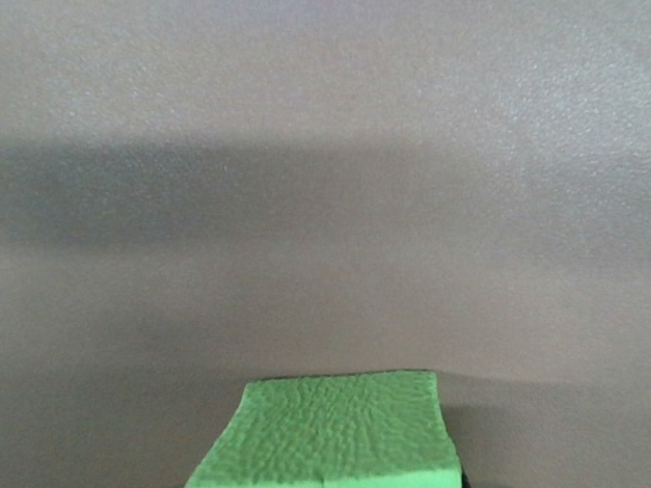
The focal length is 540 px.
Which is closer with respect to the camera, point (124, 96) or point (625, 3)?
point (625, 3)

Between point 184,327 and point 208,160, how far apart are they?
0.164 feet

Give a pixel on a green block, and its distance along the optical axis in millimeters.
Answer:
(327, 469), 114 millimeters

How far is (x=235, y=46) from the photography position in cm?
15.0

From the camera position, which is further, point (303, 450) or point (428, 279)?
point (428, 279)

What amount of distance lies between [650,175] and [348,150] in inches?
3.27

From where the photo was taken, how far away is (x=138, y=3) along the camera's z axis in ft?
0.50

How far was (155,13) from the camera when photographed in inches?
5.97

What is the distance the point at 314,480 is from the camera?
11.1 cm

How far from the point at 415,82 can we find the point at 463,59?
14 millimetres

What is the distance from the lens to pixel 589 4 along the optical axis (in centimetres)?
13.6

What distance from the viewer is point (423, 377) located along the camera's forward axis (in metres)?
0.15

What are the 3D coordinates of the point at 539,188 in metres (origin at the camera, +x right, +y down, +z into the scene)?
(0.059, -0.015, 0.145)

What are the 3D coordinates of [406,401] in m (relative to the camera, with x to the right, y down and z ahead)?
(0.021, 0.042, 0.142)

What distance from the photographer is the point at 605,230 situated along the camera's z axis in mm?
145

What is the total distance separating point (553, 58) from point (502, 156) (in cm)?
2.9

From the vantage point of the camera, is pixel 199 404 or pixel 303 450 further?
pixel 199 404

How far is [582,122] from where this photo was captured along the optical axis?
5.54 inches
